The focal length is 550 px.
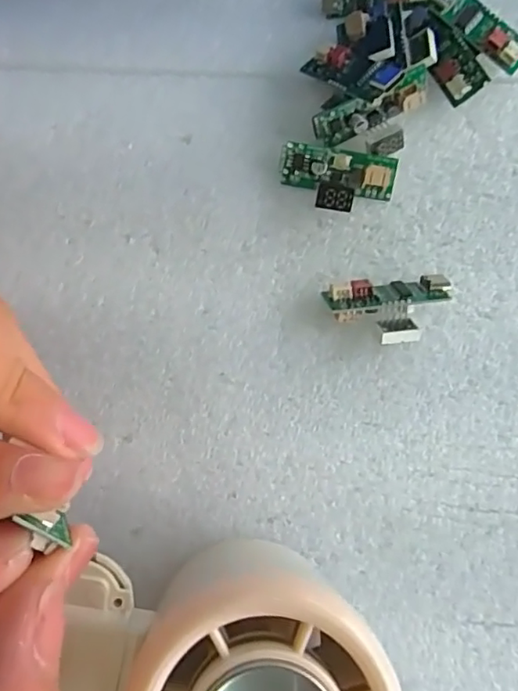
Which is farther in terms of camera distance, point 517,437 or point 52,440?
point 517,437

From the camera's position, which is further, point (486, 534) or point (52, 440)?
point (486, 534)

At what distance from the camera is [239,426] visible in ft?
0.557

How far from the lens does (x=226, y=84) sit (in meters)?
0.197

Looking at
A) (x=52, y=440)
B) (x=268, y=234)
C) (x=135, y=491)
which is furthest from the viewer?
(x=268, y=234)

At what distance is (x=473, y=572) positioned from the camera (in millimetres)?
167

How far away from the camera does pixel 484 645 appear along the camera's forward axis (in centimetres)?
16.4

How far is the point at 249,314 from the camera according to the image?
0.179 m

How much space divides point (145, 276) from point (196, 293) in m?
0.018

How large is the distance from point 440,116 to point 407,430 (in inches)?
4.41

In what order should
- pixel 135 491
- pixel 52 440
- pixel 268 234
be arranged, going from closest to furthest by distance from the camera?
1. pixel 52 440
2. pixel 135 491
3. pixel 268 234

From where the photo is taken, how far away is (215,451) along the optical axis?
0.550ft

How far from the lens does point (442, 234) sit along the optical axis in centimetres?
19.0

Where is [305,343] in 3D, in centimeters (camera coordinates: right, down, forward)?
(1.5, -0.1, 17.7)

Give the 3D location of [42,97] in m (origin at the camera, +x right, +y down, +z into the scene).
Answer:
(-0.076, -0.087, 0.190)

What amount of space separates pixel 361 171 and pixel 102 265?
9.2 cm

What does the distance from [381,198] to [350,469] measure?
0.091 m

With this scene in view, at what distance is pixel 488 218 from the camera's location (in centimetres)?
19.2

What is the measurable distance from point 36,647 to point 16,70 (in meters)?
0.189

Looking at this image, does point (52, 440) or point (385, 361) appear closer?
point (52, 440)

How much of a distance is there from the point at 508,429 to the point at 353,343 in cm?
5.5

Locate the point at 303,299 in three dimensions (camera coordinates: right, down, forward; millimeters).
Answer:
(14, -15, 181)

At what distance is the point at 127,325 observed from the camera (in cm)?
17.5
